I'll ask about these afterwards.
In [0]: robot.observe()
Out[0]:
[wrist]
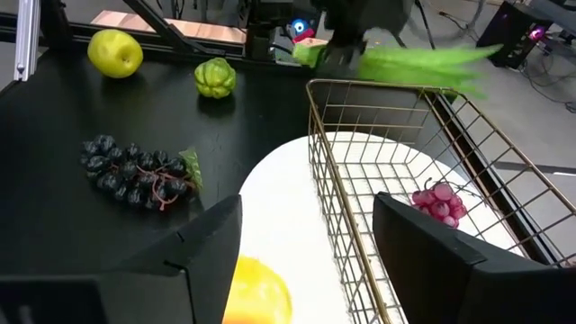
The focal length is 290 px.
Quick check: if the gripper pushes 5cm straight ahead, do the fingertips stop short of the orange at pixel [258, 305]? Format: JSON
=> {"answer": true}
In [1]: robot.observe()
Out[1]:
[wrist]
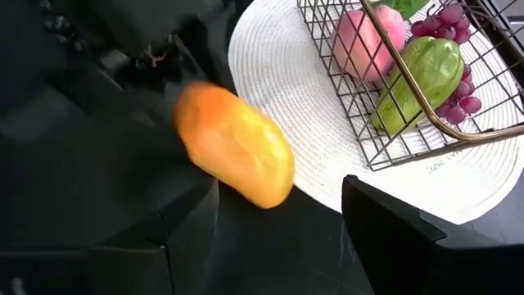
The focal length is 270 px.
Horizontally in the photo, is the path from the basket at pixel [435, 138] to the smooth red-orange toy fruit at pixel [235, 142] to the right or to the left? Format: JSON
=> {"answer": "left"}
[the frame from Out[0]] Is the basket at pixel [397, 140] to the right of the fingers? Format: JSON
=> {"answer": true}
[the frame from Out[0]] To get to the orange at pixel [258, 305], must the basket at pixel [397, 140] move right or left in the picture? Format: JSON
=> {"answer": "left"}
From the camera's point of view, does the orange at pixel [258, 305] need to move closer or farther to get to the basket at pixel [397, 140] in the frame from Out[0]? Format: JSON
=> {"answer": "farther"}
